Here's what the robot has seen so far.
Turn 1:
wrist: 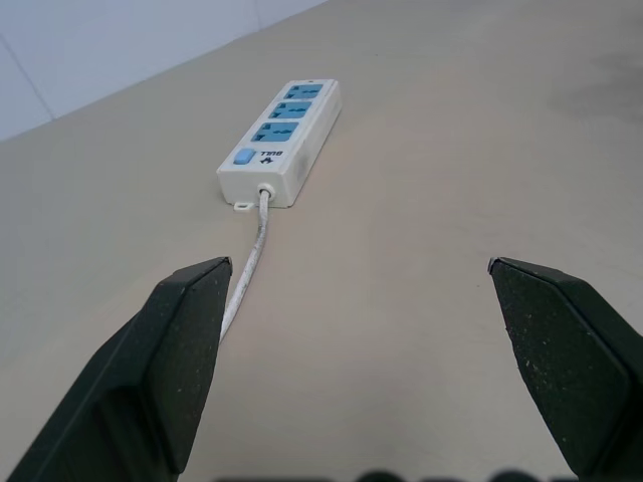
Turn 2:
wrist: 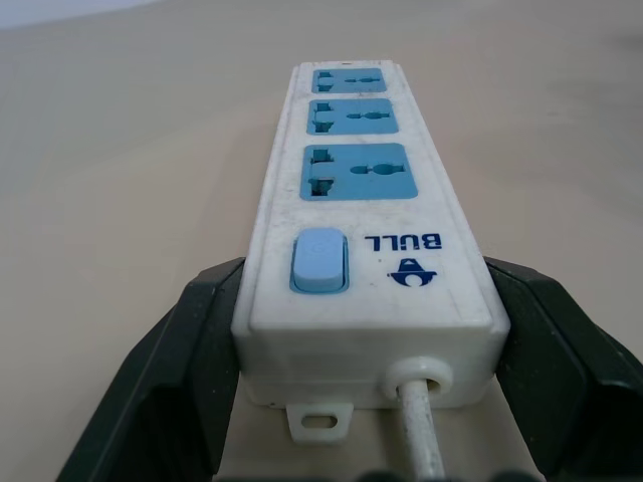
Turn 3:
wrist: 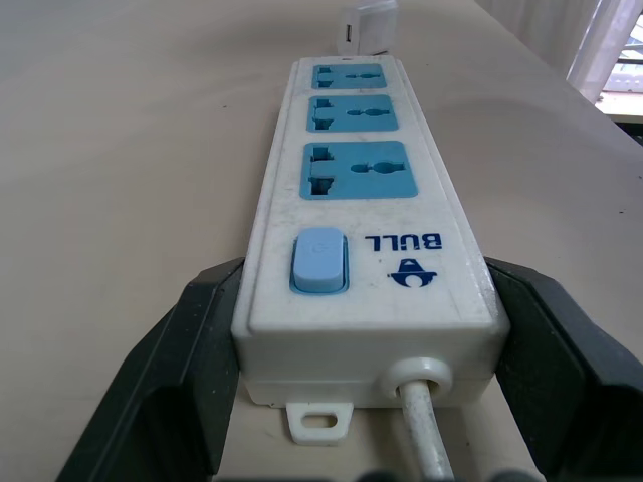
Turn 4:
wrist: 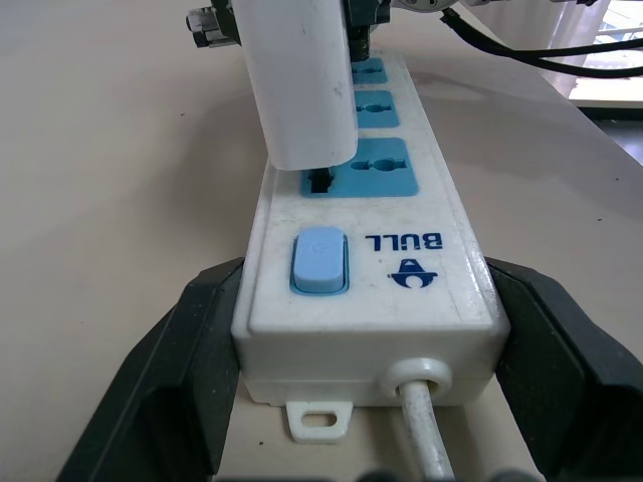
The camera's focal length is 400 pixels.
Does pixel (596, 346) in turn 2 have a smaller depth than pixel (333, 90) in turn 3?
Yes

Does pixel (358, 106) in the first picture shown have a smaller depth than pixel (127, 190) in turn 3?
No

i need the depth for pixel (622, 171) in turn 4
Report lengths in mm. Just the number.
181

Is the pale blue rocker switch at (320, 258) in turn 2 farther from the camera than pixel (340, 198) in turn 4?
No

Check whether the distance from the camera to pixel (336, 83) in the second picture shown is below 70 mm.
No

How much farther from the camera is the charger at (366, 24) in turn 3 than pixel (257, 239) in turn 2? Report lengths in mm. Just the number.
167

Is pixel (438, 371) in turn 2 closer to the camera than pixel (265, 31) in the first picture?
Yes

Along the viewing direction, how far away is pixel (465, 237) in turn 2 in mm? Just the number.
91

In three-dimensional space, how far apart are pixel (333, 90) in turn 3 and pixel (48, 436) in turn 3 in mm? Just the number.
156

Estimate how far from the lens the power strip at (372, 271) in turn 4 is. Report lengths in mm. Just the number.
89

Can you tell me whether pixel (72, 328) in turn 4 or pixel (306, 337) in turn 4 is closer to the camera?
pixel (306, 337) in turn 4

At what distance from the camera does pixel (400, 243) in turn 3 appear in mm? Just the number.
94

